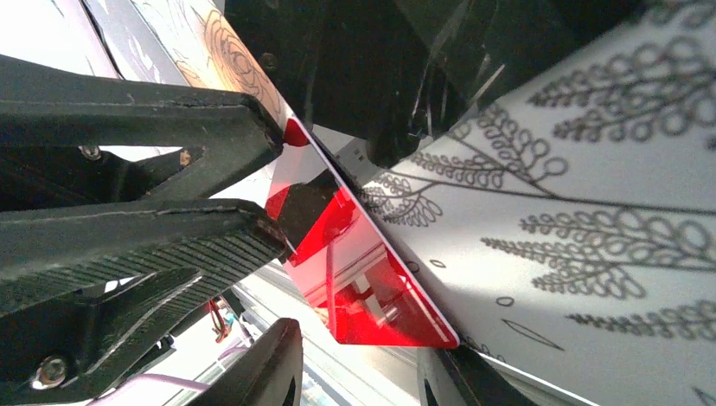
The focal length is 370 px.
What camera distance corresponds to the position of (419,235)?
6.3 centimetres

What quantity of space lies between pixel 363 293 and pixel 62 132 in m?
0.069

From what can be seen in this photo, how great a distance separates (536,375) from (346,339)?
0.057m

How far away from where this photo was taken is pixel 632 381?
0.045 m

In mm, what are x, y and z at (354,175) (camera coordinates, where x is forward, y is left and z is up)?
(67, 1, 5)

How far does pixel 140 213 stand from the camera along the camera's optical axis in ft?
0.188

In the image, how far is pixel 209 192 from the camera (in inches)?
3.72

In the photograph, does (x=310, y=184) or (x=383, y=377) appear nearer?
(x=310, y=184)

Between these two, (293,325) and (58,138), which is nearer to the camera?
(58,138)

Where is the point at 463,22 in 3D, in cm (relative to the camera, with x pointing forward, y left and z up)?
(3.6, -1.0, 1.7)

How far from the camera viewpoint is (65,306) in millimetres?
86

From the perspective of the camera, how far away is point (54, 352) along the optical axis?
0.082 meters

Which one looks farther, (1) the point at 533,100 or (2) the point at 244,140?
(2) the point at 244,140

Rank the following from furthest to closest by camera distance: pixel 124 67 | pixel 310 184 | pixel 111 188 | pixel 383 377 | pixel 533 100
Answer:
1. pixel 124 67
2. pixel 383 377
3. pixel 111 188
4. pixel 310 184
5. pixel 533 100

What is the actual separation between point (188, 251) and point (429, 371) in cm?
5.7

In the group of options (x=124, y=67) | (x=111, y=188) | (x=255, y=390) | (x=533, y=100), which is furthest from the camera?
(x=124, y=67)

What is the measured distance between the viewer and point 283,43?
60 millimetres

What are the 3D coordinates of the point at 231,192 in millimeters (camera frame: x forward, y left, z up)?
(130, 45, 4)

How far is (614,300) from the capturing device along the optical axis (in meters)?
0.041

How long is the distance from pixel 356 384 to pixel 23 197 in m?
0.148

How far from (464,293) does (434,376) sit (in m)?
0.026

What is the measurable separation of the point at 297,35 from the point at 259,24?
1.0 centimetres

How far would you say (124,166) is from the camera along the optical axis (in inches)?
4.31
